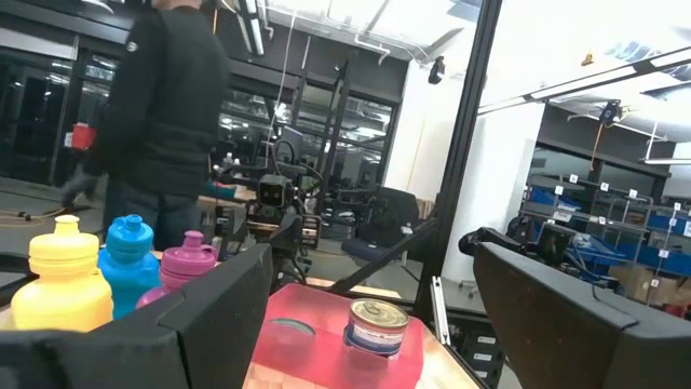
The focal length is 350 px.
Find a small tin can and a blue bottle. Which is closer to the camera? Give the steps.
Small tin can: at (378, 320), depth ~ 48.0 cm
Blue bottle: at (127, 264), depth ~ 41.1 cm
Compare the depths: 41.1 < 48.0
Closer: blue bottle
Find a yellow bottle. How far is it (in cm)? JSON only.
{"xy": [63, 302], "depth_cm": 28.5}
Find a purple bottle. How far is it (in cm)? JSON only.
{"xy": [188, 260], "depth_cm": 31.5}
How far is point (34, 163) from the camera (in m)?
4.202
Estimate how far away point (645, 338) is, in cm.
5.4
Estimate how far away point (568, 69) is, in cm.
373.5
